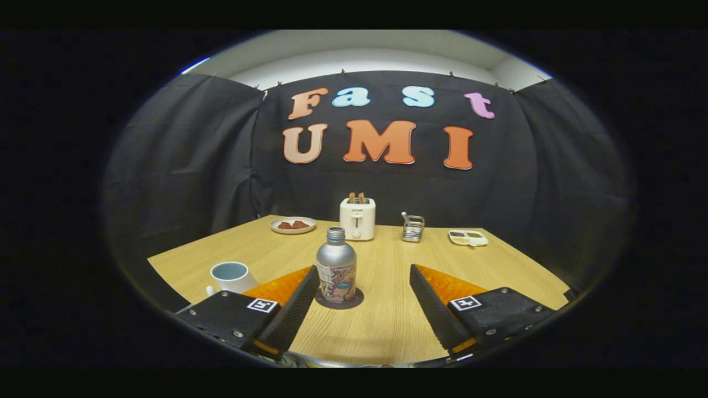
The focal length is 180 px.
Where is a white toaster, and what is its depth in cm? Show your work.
Position in the image: (357, 218)
Edges: (339, 216), (375, 216)
Apparent size = 375 − 339 = 36 px
Physical size ≈ 14.3 cm
Depth = focal length × physical size / apparent size = 180 × 14.3 / 36 = 71.5 cm
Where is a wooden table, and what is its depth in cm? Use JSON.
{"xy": [387, 320], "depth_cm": 25.3}
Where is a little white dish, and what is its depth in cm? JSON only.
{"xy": [468, 237], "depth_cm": 66.9}
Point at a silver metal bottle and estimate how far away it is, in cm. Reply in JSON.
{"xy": [336, 266], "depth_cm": 28.2}
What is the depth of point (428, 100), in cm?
80.1
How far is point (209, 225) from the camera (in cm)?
80.1
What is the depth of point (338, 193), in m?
1.001
